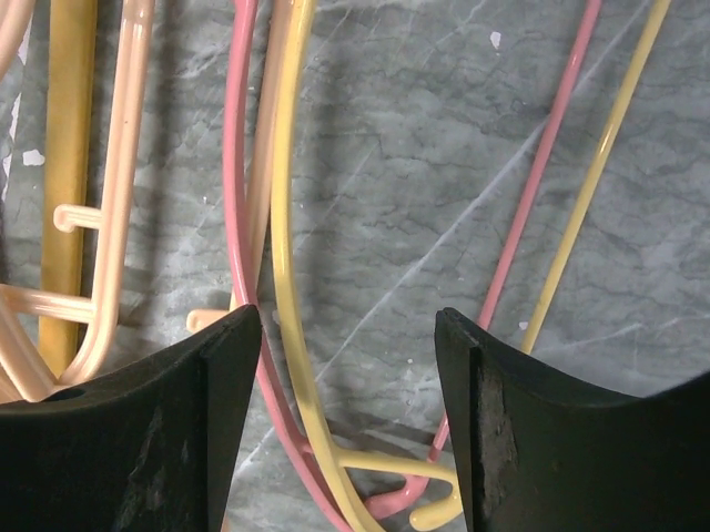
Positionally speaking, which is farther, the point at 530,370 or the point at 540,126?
the point at 540,126

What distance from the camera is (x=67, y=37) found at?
150 mm

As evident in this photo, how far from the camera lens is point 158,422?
7.3 cm

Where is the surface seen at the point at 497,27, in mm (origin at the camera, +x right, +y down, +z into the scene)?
(48, -84, 153)

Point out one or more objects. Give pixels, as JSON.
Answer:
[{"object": "yellow hanger", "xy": [282, 222]}]

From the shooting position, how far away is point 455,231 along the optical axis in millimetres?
168

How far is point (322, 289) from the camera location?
0.569ft

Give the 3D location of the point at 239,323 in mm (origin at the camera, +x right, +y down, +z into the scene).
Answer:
(-35, 17, 122)

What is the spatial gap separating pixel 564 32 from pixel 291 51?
3.80 inches

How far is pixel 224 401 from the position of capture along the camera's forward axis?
0.353 feet

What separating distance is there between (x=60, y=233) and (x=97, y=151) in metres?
0.034

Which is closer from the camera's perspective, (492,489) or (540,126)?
(492,489)

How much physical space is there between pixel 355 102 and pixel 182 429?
0.402 ft

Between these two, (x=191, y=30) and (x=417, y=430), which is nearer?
(x=191, y=30)

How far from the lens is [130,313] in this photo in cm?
17.7

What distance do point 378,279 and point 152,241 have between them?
0.296 feet

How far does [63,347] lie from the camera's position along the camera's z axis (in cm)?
17.1

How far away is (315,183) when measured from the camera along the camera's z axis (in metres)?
0.165
